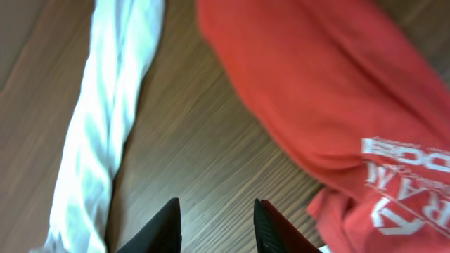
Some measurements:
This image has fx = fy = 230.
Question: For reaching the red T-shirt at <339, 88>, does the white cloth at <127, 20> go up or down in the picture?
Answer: Down

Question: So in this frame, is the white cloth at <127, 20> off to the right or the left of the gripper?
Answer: Left

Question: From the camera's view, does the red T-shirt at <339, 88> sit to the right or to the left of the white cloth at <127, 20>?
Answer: Right

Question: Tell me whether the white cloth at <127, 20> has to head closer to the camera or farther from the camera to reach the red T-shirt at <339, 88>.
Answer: Closer

